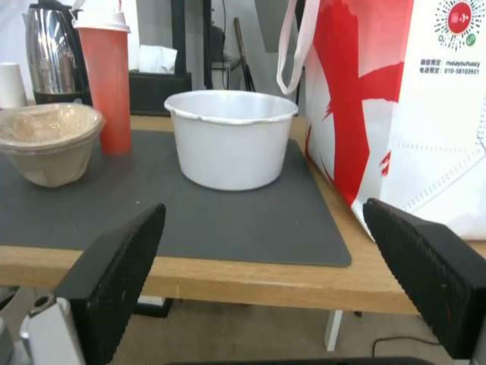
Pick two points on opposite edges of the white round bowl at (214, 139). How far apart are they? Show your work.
Actual span ≈ 18.2 cm
Endpoints: (174, 138), (287, 142)
Apparent span = √((287 − 174)² + (142 − 138)²) = 113 px
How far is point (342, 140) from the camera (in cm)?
32.9
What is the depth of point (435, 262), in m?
0.079
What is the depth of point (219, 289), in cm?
25.2
